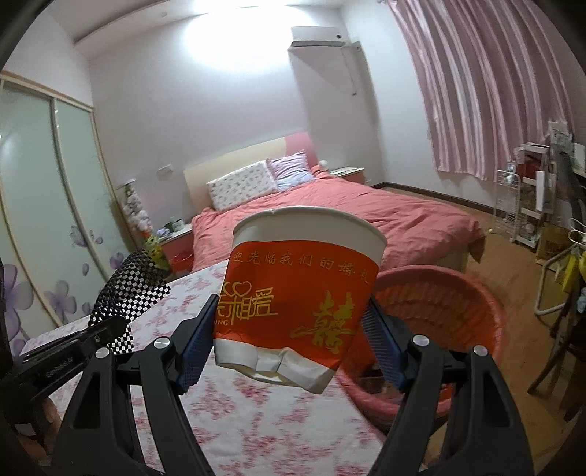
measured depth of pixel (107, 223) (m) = 1.6
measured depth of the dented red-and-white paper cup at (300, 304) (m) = 0.1
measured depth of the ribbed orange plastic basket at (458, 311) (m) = 0.3
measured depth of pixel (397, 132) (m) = 2.5
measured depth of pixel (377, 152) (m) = 2.9
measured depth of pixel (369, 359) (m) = 0.4
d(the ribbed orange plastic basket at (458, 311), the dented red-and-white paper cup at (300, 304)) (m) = 0.4
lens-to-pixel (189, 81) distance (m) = 1.9
